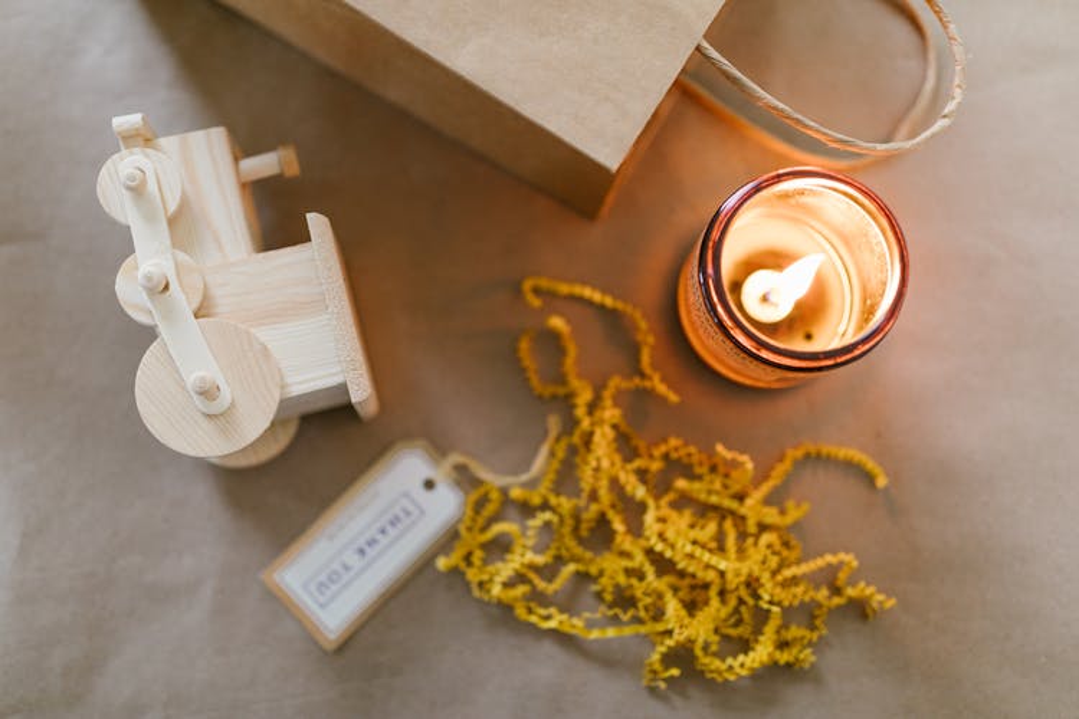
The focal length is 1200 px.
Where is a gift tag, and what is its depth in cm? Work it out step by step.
Pixel: (366, 544)
Opposite edges: (297, 617), (438, 462)
Size in pixels = sqrt((438 - 297)**2 + (617 - 462)**2) = 210 px
Actual size ~ 8.0 cm
Depth = focal length * actual size / size in pixels = 1200 * 8.0 / 210 = 45.7 cm
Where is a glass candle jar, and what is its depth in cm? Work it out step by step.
Pixel: (793, 279)
Opposite edges: (695, 348), (888, 210)
Size in pixels = sqrt((888 - 695)**2 + (348 - 210)**2) = 237 px
Actual size ~ 8.6 cm
Depth = focal length * actual size / size in pixels = 1200 * 8.6 / 237 = 43.5 cm
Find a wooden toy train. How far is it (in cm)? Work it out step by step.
Pixel: (228, 298)
Opposite edges: (138, 114), (288, 442)
Size in pixels = sqrt((288 - 138)**2 + (442 - 114)**2) = 361 px
Actual size ~ 12.2 cm
Depth = focal length * actual size / size in pixels = 1200 * 12.2 / 361 = 40.6 cm
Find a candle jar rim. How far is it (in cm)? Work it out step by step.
Pixel: (760, 341)
Opposite edges: (705, 232), (888, 330)
Size in pixels = sqrt((888 - 705)**2 + (330 - 232)**2) = 208 px
Actual size ~ 7.1 cm
Depth = focal length * actual size / size in pixels = 1200 * 7.1 / 208 = 41.0 cm
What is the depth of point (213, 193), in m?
0.42
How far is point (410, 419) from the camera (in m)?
0.46
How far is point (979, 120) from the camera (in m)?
0.47
